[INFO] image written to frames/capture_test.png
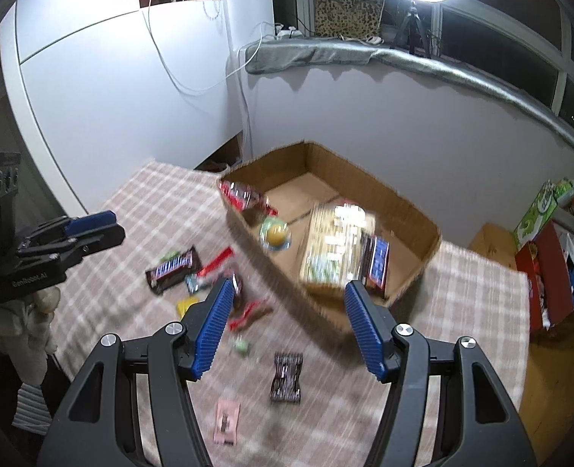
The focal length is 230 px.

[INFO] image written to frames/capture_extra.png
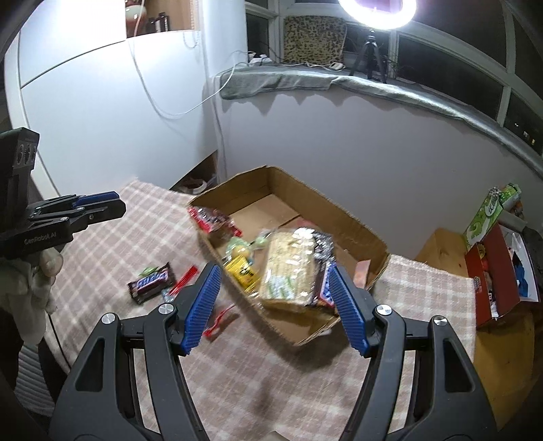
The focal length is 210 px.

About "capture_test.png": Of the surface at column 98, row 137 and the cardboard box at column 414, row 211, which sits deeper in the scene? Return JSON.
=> {"value": "surface at column 98, row 137"}
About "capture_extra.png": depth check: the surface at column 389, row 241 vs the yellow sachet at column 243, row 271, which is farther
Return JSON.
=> {"value": "surface at column 389, row 241"}
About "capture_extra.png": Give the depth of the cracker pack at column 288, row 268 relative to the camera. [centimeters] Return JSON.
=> {"value_cm": 24.3}
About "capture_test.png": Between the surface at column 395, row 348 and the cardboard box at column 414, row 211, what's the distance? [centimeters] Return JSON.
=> {"value_cm": 22.8}
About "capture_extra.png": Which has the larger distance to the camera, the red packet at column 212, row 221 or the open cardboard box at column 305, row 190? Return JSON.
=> {"value": "open cardboard box"}
